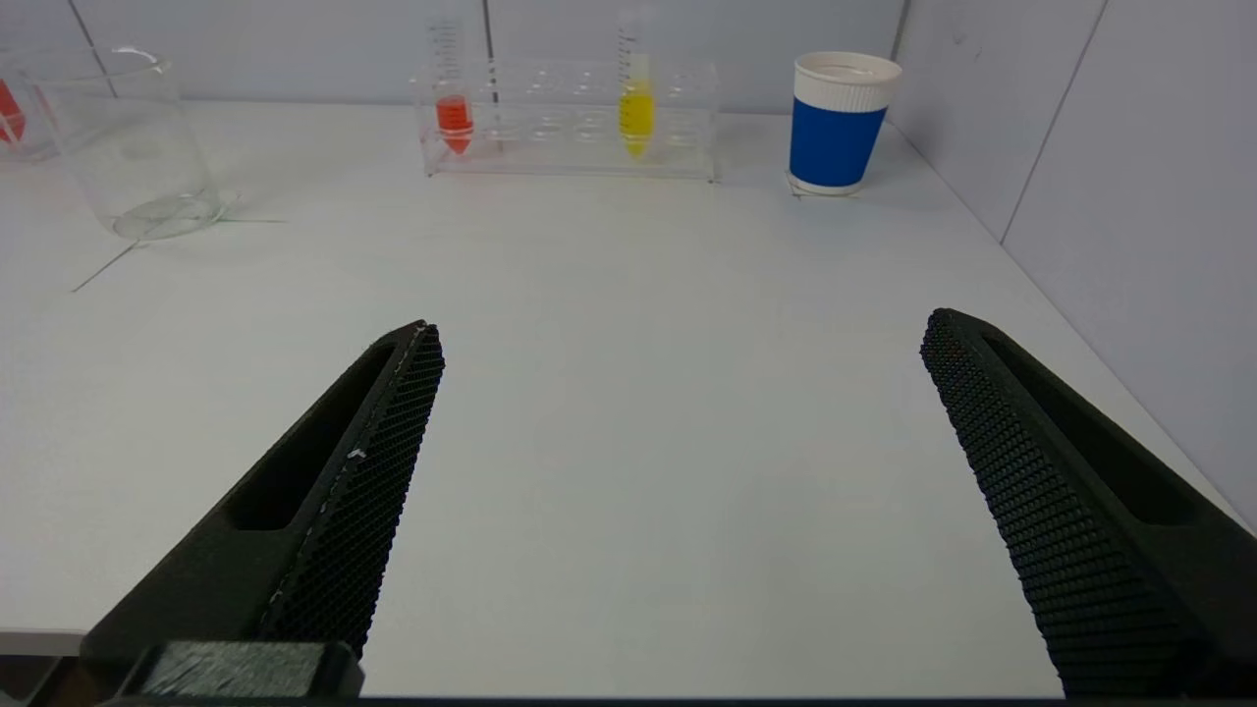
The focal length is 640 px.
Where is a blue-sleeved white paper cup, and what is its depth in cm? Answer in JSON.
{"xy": [845, 80], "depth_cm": 44.0}
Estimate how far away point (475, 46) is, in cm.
63.3
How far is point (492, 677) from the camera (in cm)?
20.8
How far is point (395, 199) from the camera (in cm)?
48.2
